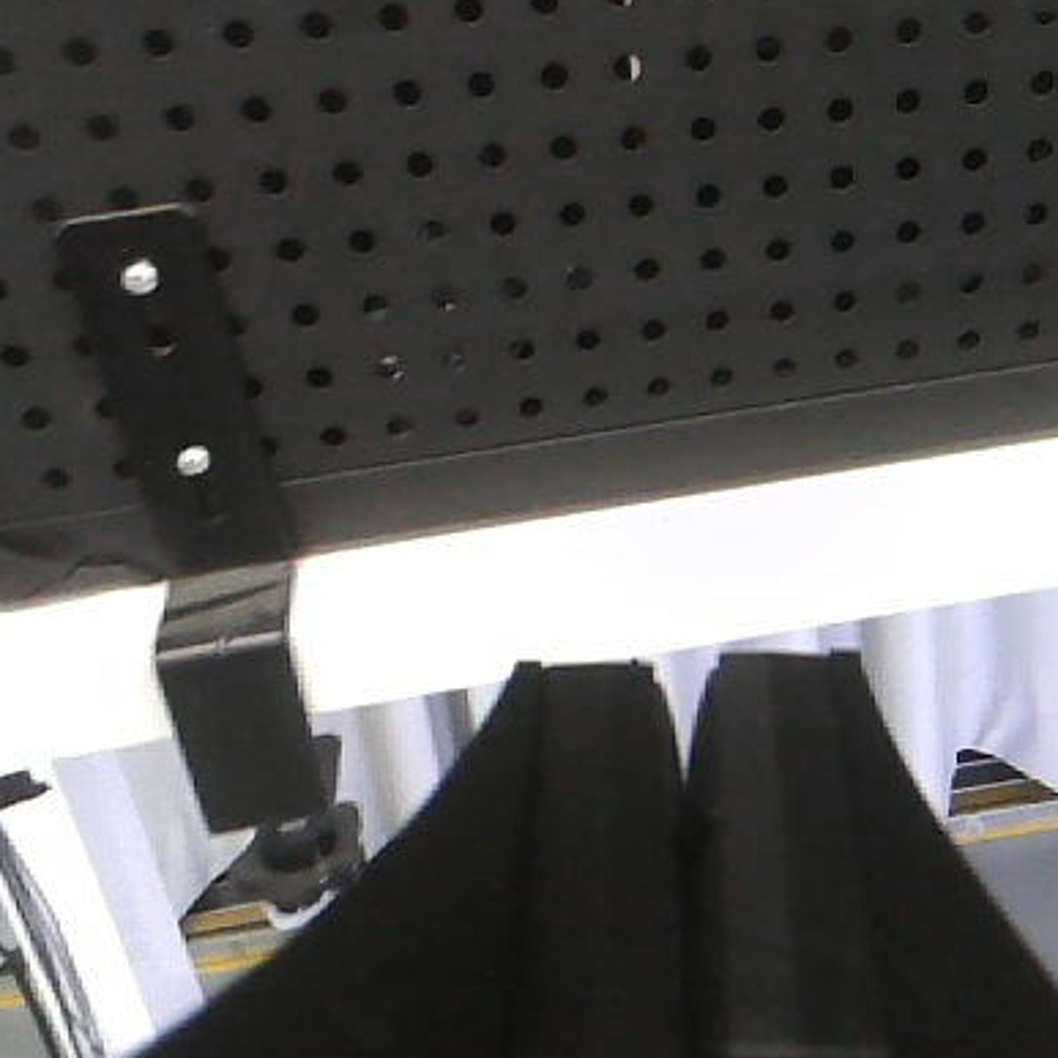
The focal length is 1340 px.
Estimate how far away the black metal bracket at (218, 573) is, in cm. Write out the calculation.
True size: about 14.7 cm
Edge pixels: (134, 215), (277, 825)
Apparent size = sqrt((277 - 134)^2 + (825 - 215)^2) = 627 px
Depth = focal length * true size / apparent size = 1340 * 14.7 / 627 = 31.4 cm
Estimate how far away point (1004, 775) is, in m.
1.375
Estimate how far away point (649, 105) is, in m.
0.292
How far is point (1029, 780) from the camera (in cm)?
136.7
